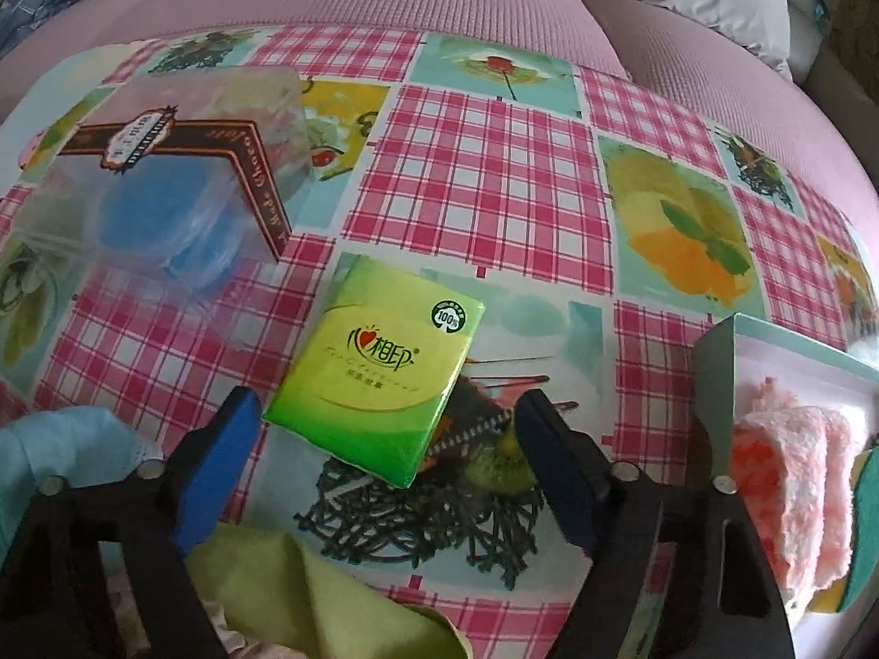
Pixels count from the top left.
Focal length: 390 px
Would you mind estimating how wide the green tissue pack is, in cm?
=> 4.6 cm
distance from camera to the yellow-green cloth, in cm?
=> 8.5 cm
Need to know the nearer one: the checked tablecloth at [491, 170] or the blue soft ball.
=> the blue soft ball
